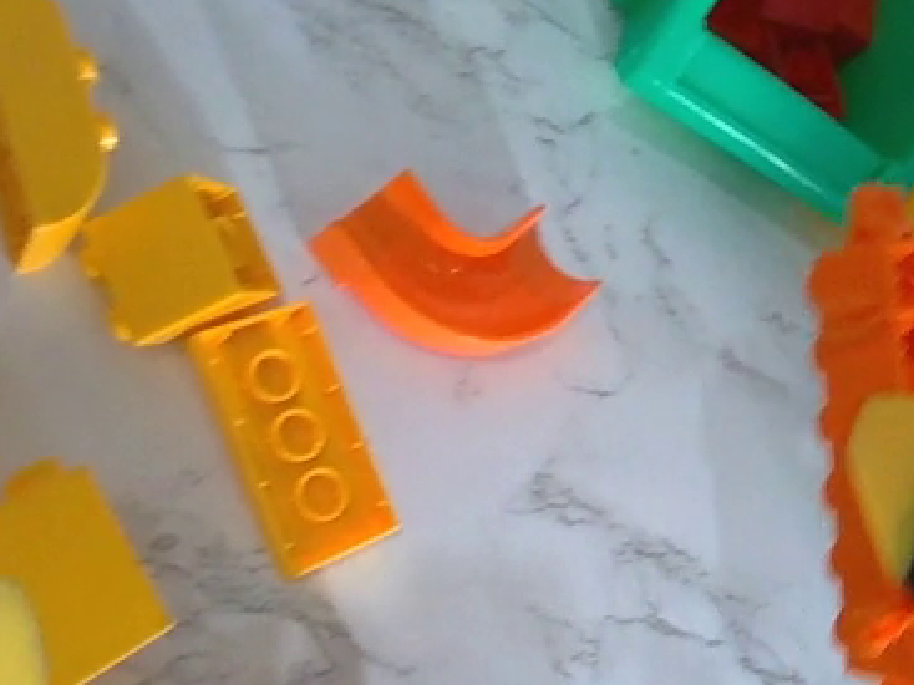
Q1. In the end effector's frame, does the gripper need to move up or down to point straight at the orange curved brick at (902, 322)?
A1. down

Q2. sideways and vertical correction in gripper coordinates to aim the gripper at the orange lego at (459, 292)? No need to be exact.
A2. left: 1 inch, down: 2 inches

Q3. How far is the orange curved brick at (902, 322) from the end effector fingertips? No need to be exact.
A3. 6 inches

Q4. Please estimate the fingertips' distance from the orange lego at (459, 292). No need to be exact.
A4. 7 inches

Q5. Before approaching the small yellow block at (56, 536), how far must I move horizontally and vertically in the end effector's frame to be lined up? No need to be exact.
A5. left: 4 inches, down: 2 inches

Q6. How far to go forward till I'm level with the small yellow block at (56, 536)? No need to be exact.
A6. 3 inches

